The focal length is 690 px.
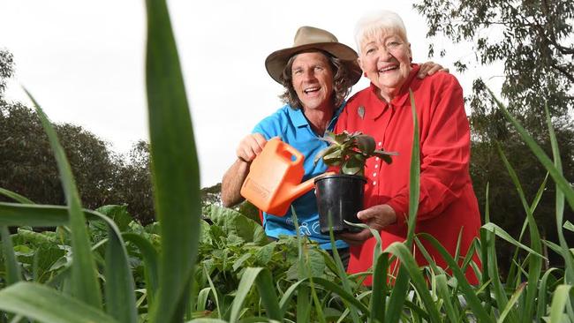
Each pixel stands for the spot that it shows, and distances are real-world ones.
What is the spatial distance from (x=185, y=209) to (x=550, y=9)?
18.1 metres

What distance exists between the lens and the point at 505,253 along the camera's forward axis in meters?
27.9

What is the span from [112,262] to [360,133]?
93.9 inches

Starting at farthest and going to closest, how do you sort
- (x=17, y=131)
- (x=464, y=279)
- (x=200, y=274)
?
(x=17, y=131) → (x=200, y=274) → (x=464, y=279)

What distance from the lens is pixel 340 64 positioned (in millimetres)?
3992

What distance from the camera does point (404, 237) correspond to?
2.96 meters

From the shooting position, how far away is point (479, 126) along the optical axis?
17797 mm

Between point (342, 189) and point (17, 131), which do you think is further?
point (17, 131)

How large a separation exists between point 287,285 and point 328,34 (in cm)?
265

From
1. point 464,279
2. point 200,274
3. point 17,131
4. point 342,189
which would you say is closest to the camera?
point 464,279

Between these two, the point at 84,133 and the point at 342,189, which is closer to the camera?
the point at 342,189

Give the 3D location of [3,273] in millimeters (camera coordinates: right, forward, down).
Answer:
(-450, 1099, 177)

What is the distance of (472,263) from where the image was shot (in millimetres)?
1146

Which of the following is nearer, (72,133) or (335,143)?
(335,143)

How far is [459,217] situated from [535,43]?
15492 mm

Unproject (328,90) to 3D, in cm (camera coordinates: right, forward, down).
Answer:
(23, 379, -39)

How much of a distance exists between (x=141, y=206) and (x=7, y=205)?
30461 mm

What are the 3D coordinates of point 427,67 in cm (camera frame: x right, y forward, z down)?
(69, 338, -46)

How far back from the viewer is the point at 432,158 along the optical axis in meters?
2.93

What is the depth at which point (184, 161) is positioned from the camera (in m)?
0.26

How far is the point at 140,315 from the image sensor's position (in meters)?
1.00

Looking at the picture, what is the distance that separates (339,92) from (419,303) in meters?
2.82

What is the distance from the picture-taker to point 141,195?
30.2m
